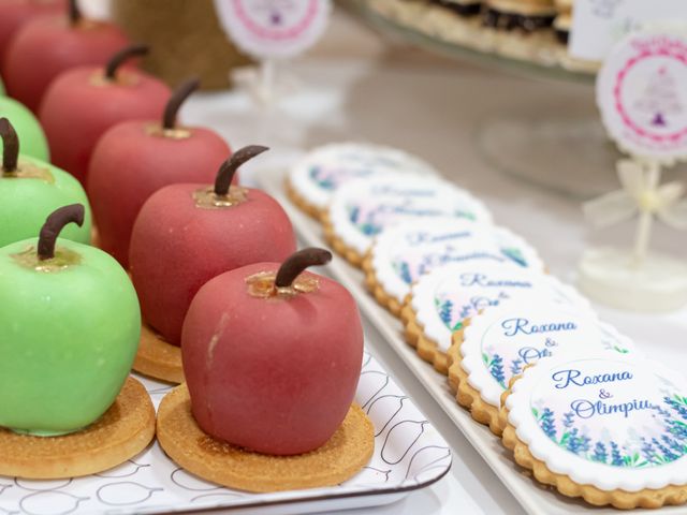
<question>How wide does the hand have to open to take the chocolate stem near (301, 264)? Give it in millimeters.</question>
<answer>6 mm</answer>
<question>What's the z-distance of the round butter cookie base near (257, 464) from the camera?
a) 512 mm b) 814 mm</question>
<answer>a</answer>
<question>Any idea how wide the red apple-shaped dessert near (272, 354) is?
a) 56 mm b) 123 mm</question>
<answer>a</answer>
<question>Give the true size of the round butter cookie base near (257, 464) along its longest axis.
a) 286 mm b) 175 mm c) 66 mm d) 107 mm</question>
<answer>c</answer>
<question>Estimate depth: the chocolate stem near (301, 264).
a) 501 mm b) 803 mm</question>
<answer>a</answer>
